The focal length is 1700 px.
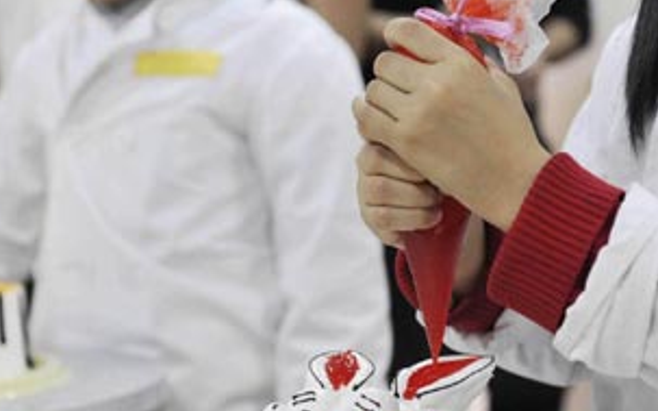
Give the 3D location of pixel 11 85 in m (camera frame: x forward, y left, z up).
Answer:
(1.73, 0.32, 0.12)

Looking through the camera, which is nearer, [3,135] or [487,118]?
[487,118]

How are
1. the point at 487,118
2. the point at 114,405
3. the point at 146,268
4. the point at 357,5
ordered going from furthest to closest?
the point at 357,5 > the point at 146,268 > the point at 114,405 > the point at 487,118

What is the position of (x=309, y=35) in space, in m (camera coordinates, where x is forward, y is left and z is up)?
(1.57, 0.02, 0.16)

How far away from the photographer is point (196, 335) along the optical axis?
1519 mm

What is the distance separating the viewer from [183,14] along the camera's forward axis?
1591 millimetres

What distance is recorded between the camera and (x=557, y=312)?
0.81 m

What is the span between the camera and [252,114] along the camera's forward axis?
1538 millimetres

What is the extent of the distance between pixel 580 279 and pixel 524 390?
141 centimetres

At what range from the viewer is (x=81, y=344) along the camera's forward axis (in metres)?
1.56

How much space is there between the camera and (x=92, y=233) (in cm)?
156

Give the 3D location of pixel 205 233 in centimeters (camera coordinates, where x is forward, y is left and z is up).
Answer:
(153, 11, -3)

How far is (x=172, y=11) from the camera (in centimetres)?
159

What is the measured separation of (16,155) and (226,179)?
0.92 feet

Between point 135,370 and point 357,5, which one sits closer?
point 135,370

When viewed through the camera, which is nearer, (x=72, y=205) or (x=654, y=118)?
(x=654, y=118)

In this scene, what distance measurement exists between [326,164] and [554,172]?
707 millimetres

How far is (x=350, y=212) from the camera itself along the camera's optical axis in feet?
4.95

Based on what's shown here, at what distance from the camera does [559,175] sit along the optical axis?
2.66 feet

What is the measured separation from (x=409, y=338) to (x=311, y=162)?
42 centimetres

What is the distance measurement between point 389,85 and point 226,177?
0.71 meters

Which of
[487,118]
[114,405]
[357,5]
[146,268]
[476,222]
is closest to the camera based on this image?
[487,118]

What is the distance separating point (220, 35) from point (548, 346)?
0.65 metres
